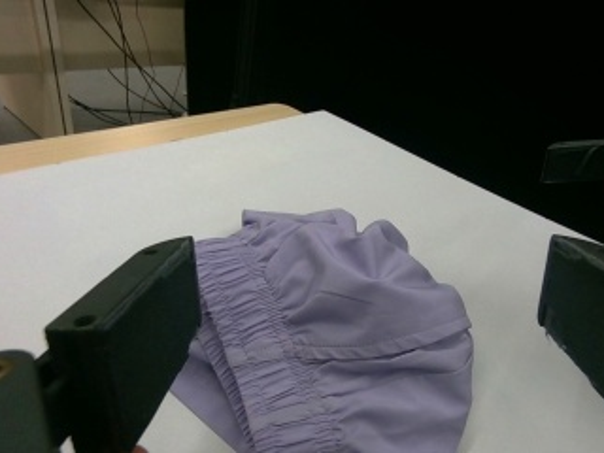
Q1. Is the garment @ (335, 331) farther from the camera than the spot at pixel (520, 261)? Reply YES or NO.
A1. NO

